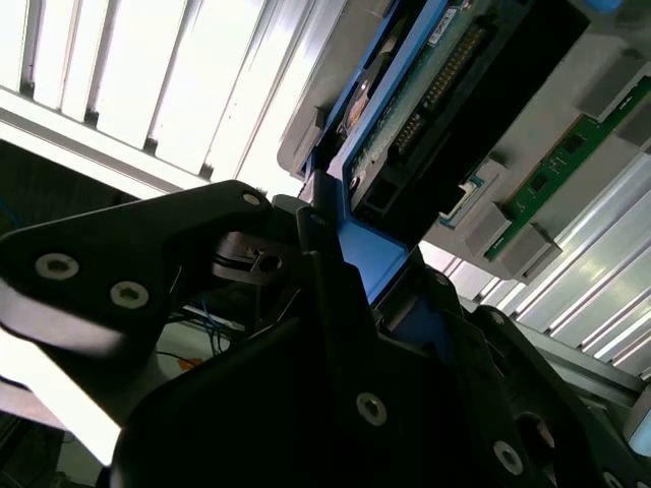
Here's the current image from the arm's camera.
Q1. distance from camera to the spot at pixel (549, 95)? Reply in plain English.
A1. The spot at pixel (549, 95) has a depth from the camera of 9.5 in.

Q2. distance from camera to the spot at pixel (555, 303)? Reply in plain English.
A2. The spot at pixel (555, 303) has a depth from the camera of 13.1 in.

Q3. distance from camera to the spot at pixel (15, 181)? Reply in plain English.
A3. The spot at pixel (15, 181) has a depth from the camera of 47.0 in.

